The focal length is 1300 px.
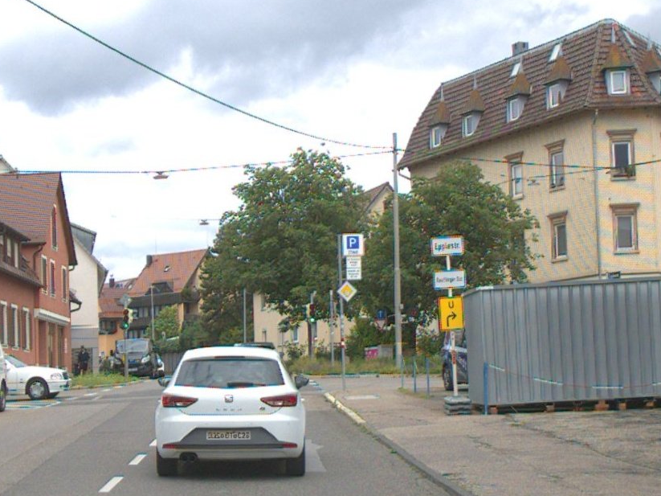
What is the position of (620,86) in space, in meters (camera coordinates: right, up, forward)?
(13.51, 7.14, 62.60)

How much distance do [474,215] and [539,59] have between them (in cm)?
1545

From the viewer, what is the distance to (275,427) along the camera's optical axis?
45.6 ft

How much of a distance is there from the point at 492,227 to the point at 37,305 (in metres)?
20.2

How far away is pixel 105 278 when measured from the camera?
3069 inches

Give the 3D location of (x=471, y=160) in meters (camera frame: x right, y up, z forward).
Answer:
(7.43, 4.37, 70.16)

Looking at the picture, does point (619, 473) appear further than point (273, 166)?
No

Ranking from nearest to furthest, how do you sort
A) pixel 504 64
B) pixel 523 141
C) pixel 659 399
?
pixel 659 399
pixel 523 141
pixel 504 64

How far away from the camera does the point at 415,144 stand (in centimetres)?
7528

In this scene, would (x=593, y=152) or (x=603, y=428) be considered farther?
(x=593, y=152)

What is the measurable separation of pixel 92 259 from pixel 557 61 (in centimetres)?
2922

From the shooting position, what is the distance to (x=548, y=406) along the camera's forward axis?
77.3ft

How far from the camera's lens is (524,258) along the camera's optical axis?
2273 inches

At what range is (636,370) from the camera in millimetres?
23616

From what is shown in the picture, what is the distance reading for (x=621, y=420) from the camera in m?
21.4

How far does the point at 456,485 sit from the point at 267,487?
2.02 meters

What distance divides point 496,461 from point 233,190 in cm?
5111

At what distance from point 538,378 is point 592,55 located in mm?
42934

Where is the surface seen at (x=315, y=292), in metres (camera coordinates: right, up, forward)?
(-0.72, -2.01, 61.85)

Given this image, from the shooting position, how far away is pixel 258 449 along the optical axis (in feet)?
45.4

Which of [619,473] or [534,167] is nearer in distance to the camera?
[619,473]

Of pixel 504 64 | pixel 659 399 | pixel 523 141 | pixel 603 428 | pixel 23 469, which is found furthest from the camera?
pixel 504 64

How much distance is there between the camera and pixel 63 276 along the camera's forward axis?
62631 mm
